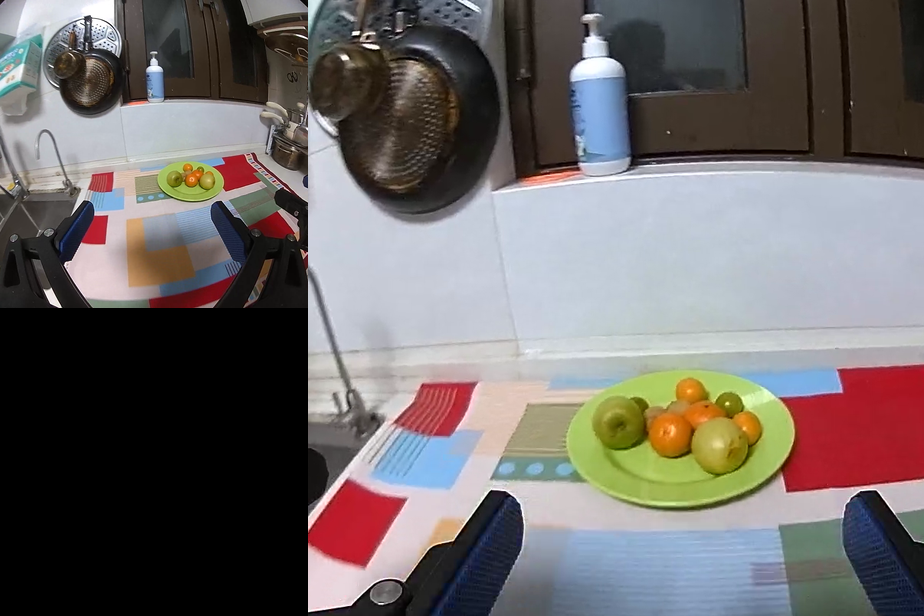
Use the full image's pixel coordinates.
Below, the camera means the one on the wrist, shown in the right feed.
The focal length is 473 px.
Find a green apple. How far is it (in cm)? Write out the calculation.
Position in the image: (619, 421)
Endpoints: (615, 395), (621, 450)
Size in pixels = sqrt((621 - 615)^2 + (450 - 395)^2) = 55 px
Actual size: about 5.2 cm
Depth = focal length * actual size / size in pixels = 473 * 5.2 / 55 = 44.7 cm
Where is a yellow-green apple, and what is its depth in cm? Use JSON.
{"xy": [718, 446], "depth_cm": 39.0}
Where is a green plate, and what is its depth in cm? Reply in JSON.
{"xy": [621, 479], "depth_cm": 40.0}
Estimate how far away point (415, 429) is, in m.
0.491
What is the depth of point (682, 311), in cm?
54.3
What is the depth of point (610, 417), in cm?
43.4
